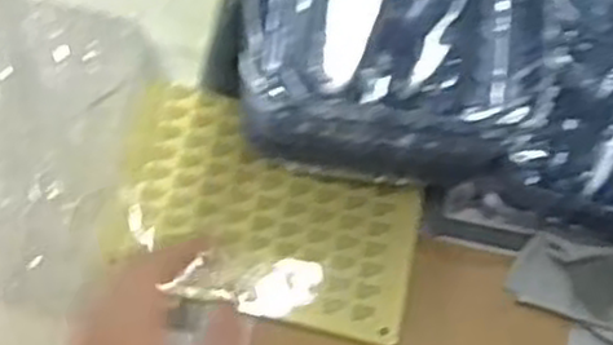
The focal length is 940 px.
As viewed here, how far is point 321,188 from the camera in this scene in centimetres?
66.6

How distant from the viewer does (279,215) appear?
659 mm

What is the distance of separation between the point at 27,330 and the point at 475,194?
0.326 meters

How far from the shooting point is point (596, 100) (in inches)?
23.54

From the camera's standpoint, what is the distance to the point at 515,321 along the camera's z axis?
26.13 inches

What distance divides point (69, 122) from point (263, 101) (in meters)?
0.154

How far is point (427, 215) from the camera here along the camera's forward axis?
680 millimetres

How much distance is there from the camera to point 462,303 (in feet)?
2.198

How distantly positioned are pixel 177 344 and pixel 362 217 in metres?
0.292

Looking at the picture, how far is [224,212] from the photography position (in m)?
0.648

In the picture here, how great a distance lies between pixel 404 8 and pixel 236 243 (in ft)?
0.680

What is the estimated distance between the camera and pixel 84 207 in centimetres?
62.5

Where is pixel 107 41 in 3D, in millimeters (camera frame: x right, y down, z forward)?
(-132, -86, 614)

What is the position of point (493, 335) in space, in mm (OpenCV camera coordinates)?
(128, 113, 665)

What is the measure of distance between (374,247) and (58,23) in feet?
0.860

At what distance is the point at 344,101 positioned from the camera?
0.531 meters

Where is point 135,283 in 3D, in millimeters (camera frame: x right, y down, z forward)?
(-74, 48, 402)

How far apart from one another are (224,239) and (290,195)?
0.187 feet
